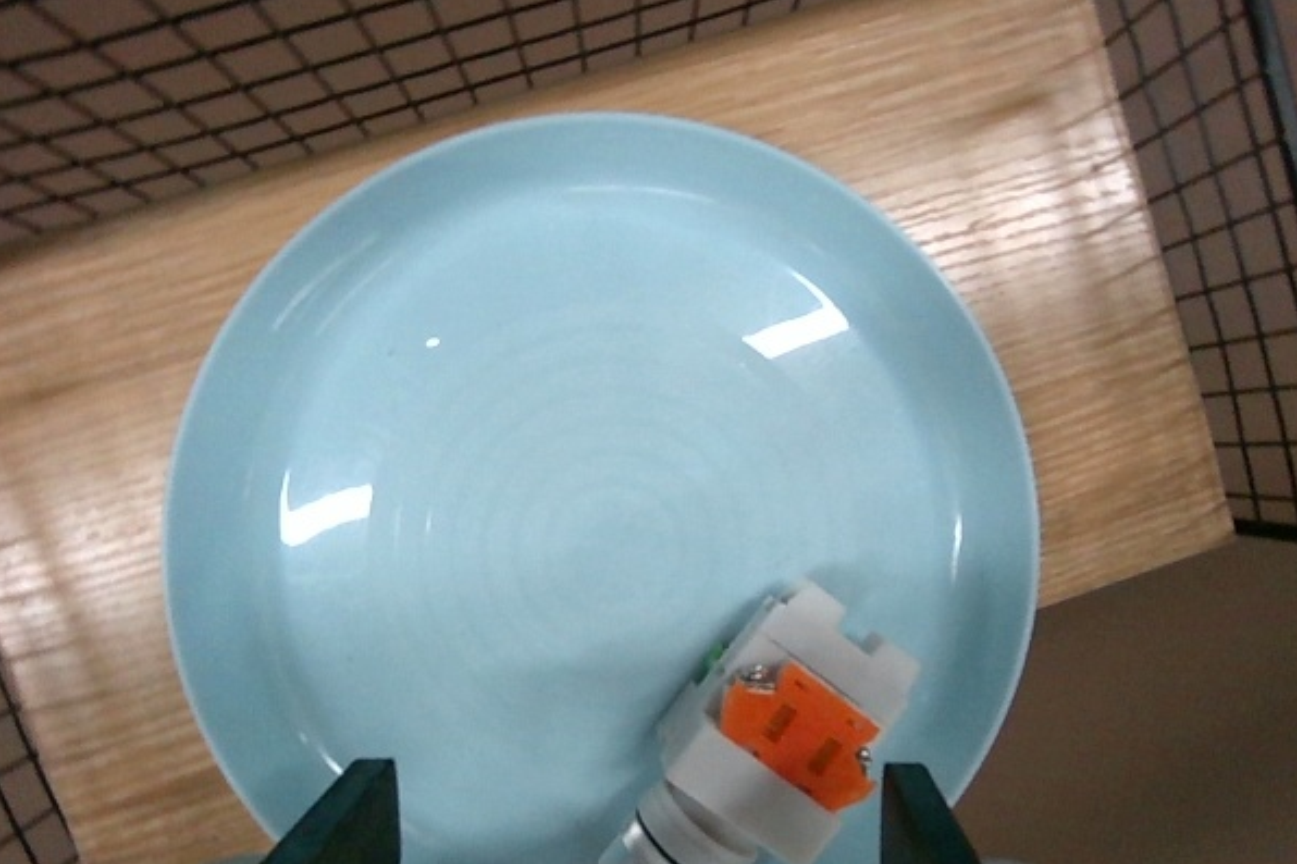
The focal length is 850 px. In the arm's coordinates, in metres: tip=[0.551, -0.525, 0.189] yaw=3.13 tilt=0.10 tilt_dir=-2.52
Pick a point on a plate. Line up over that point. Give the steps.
Plate: at (595, 379)
Spot straight below the gripper: (637, 754)
Offset right in the image ≈ -0.007 m
Offset up in the image ≈ 0.088 m
Image right, in the arm's axes = (cos(yaw), sin(yaw)) = (cos(3.13), sin(3.13)) = (-1.000, 0.012)
Image up, in the arm's axes = (-sin(yaw), cos(yaw)) = (-0.012, -1.000)
Move = offset right × image right + offset up × image up = -0.007 × (-1.000, 0.012) + 0.088 × (-0.012, -1.000) = (0.006, -0.088) m
Target = tip + move = (0.551, -0.525) + (0.006, -0.088) = (0.557, -0.613) m
Length of the move = √(0.006² + (-0.088)²) = 0.088 m
Lined up already (within 0.02 m)? 0.088 ≥ 0.02, so no
